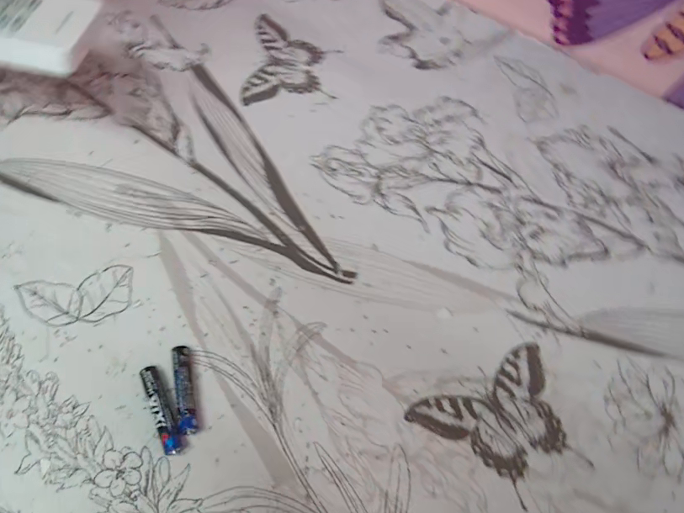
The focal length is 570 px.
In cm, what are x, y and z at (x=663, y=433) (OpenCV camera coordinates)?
(15.7, 8.9, 35.3)

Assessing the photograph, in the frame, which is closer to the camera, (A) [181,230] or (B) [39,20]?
(B) [39,20]

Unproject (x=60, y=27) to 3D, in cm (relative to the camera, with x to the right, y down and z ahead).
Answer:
(-14.5, -11.4, 28.1)

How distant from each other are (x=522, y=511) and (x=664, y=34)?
37.5 centimetres

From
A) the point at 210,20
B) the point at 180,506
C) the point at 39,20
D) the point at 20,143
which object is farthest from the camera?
the point at 210,20

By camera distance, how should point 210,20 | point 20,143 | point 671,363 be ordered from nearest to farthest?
point 20,143 → point 671,363 → point 210,20

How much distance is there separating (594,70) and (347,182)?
237mm

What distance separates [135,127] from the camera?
365mm

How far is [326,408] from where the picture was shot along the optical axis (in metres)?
0.30

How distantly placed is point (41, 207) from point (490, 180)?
289 millimetres

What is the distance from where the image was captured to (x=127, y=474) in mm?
245

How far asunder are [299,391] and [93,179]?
17.4 cm

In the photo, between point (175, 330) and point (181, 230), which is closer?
point (175, 330)

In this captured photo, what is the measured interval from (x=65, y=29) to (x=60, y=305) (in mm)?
136

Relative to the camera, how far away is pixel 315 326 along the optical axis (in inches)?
12.72

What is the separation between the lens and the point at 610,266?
0.41 m

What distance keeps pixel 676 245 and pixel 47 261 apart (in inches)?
15.18

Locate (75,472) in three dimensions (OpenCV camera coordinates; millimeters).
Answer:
(-122, 94, 237)

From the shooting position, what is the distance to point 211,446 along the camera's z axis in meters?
0.27

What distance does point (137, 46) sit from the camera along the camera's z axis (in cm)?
40.9

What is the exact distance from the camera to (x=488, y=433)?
32.1 centimetres

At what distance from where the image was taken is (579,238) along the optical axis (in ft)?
1.37

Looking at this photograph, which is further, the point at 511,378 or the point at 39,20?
the point at 511,378
